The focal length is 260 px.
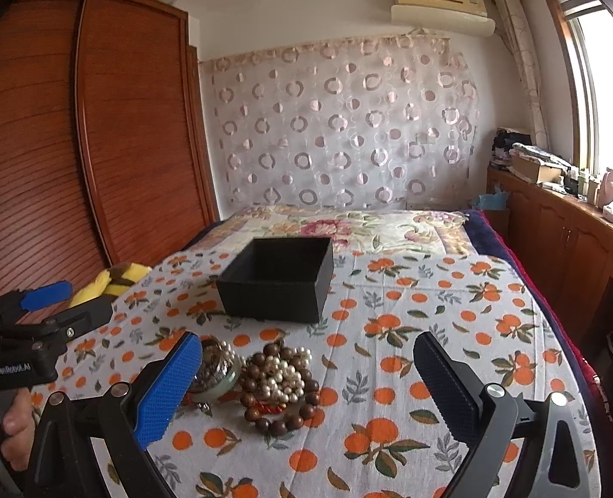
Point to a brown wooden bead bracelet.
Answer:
[286,418]

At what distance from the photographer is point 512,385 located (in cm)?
16.7

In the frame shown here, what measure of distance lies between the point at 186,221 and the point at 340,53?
1.740 metres

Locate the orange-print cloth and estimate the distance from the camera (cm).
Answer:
(394, 337), 26.2 cm

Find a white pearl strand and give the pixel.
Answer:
(279, 375)

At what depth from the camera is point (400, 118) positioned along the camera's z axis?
5.936 ft

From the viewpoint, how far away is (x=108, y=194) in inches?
30.32

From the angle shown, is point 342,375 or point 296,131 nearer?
point 342,375

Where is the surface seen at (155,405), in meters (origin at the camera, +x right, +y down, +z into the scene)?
(-0.049, 0.049, 0.062)

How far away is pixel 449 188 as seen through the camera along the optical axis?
1.918m

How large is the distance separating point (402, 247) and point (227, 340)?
0.910 m

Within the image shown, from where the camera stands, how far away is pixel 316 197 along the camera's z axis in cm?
225.9

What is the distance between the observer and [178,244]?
47.44 inches

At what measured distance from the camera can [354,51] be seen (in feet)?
5.371

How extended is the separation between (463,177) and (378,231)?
126.9 centimetres

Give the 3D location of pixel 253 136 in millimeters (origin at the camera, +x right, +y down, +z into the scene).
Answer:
(-461, -996, 2124)

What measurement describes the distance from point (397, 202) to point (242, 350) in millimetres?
2098

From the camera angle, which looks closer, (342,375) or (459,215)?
(342,375)

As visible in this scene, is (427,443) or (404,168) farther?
(404,168)

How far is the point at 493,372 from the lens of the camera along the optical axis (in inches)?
7.43
